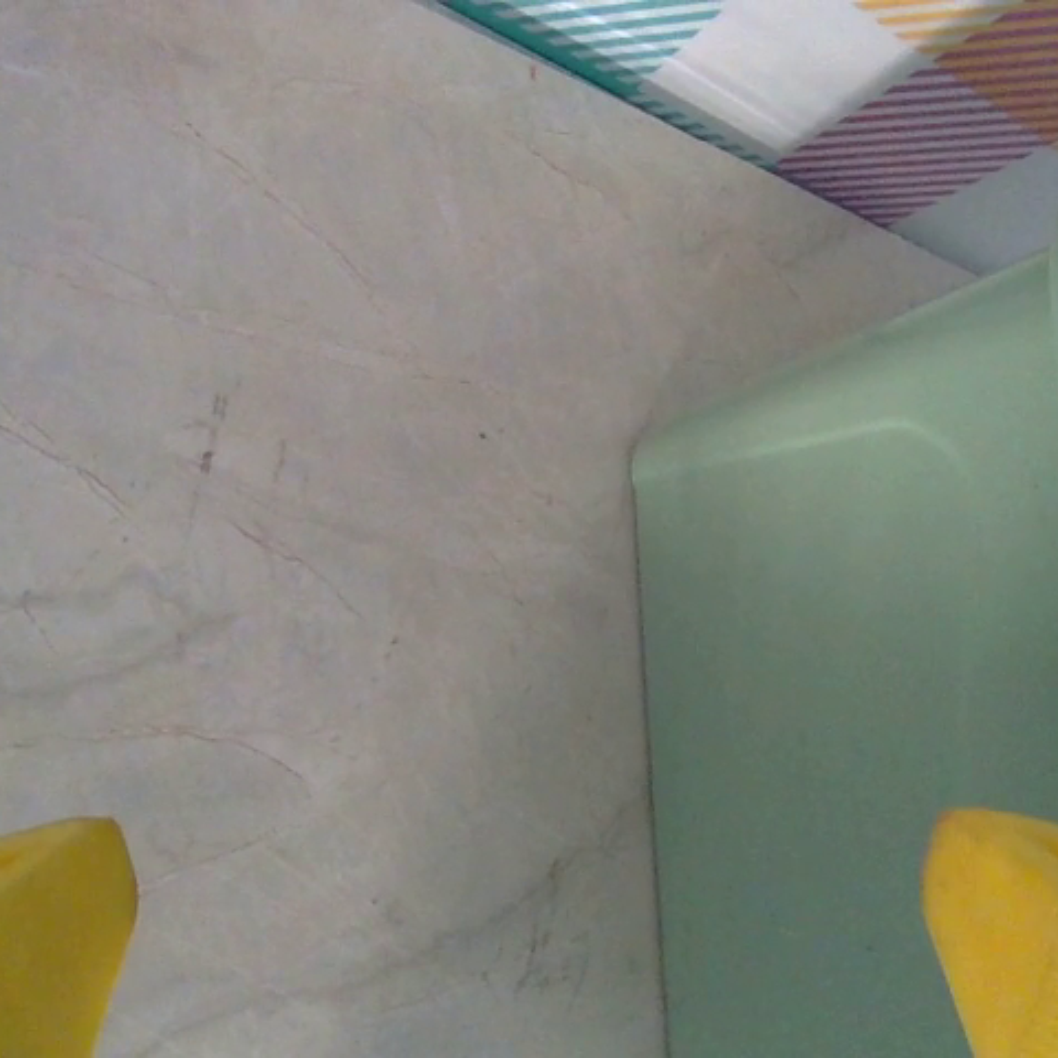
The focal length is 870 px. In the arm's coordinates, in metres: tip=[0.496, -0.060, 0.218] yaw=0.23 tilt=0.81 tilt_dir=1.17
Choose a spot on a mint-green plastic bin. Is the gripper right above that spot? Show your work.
Mint-green plastic bin: at (931, 556)
Where the gripper would land: (175, 750)
Gap right in the picture ≈ 0.155 m
Gap up in the picture ≈ 0.050 m
Picture right, in the arm's axes = (cos(yaw), sin(yaw)) = (cos(0.23), sin(0.23)) = (0.974, 0.228)
Picture up, in the arm's axes = (-sin(yaw), cos(yaw)) = (-0.228, 0.974)
Move = gap right × picture right + gap up × picture up = 0.155 × (0.974, 0.228) + 0.050 × (-0.228, 0.974) = (0.140, 0.084) m
Target = tip + move = (0.496, -0.060) + (0.140, 0.084) = (0.636, 0.024) m
Distance to move = √(0.140² + 0.084²) = 0.163 m
Lined up (within 0.02 m)? 0.163 ≥ 0.02, so no
